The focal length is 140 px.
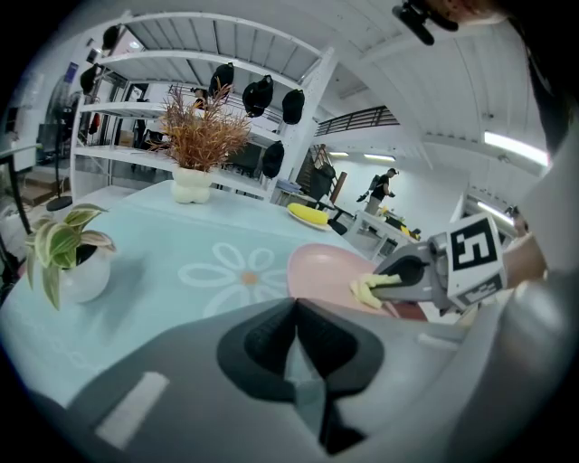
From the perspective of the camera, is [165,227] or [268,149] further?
[268,149]

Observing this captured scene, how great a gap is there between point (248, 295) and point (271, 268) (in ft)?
0.210

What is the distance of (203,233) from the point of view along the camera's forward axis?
20.5cm

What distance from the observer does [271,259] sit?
0.220m

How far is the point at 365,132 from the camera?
3.232m

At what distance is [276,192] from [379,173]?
4.130 m

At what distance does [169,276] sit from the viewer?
11.3 cm

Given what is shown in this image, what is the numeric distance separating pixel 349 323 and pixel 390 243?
3.123 metres

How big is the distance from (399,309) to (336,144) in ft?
18.975

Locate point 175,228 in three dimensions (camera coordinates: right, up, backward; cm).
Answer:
(-19.0, 0.3, -18.2)

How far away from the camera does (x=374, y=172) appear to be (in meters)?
3.871

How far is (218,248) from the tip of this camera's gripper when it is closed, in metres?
0.147

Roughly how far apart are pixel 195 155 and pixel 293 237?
285 mm

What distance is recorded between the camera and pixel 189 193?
0.856ft

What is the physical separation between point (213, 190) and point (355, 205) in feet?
15.387

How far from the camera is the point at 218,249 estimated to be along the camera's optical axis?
0.189 meters

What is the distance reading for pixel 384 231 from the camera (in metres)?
1.041

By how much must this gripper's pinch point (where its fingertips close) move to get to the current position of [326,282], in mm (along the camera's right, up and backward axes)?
(46, -31, -96)

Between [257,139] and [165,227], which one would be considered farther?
[257,139]

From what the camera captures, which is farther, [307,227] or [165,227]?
[307,227]

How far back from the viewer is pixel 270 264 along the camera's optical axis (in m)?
0.208

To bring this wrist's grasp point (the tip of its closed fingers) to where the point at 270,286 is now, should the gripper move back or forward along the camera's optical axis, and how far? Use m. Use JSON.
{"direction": "forward", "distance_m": 0.059}

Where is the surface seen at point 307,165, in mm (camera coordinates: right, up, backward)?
(546, 2333, -4647)

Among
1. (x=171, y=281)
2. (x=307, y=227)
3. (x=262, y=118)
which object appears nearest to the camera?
(x=171, y=281)

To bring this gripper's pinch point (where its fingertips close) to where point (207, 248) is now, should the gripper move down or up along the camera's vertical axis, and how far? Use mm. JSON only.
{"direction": "up", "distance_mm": 27}

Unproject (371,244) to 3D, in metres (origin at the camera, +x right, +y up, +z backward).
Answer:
(1.364, -0.250, -2.146)

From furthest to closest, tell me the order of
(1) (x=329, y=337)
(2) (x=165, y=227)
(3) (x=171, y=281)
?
(2) (x=165, y=227), (3) (x=171, y=281), (1) (x=329, y=337)
